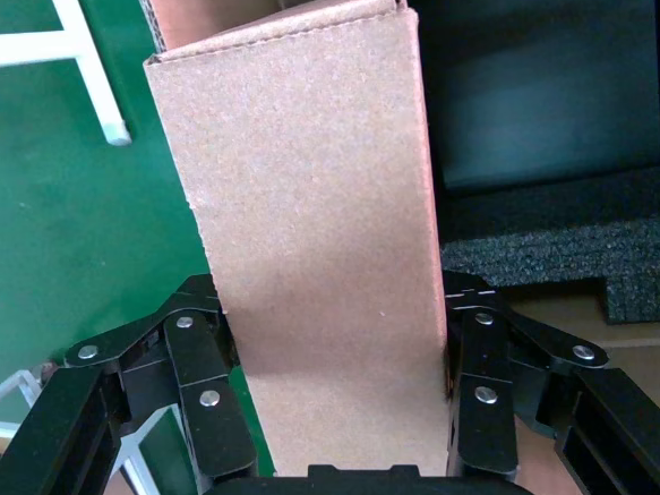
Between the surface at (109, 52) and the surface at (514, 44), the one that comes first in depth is the surface at (514, 44).
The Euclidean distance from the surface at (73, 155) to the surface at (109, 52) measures 0.341 metres.
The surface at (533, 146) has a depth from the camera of 0.411 metres.
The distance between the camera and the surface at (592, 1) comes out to 0.356 metres.
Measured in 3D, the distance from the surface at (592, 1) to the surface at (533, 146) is 0.108 metres.
